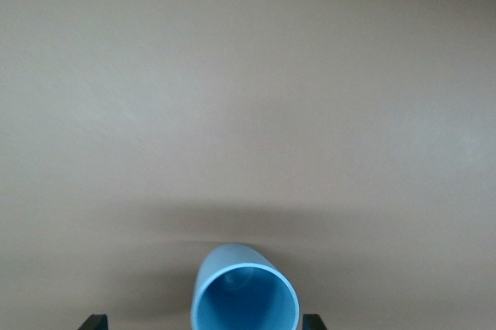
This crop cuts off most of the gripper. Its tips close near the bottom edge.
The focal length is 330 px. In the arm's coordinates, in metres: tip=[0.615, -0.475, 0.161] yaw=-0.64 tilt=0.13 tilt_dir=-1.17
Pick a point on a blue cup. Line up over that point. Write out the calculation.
Blue cup: pixel (245, 314)
Spot straight below the gripper: (197, 233)
Error right in the image ≈ 0.041 m
Error up in the image ≈ -0.067 m
Image right, in the arm's axes = (cos(yaw), sin(yaw)) = (cos(-0.64), sin(-0.64)) = (0.802, -0.597)
Image up, in the arm's axes = (-sin(yaw), cos(yaw)) = (0.597, 0.802)
Move = error right · image right + error up · image up = 0.041 · (0.802, -0.597) + (-0.067) · (0.597, 0.802) = (-0.007, -0.078) m
New position = tip + move = (0.615, -0.475) + (-0.007, -0.078) = (0.608, -0.553) m
Distance to move = √((-0.007)² + (-0.078)²) = 0.078 m
Lined up before the move (within 0.02 m)? 0.078 ≥ 0.02, so no
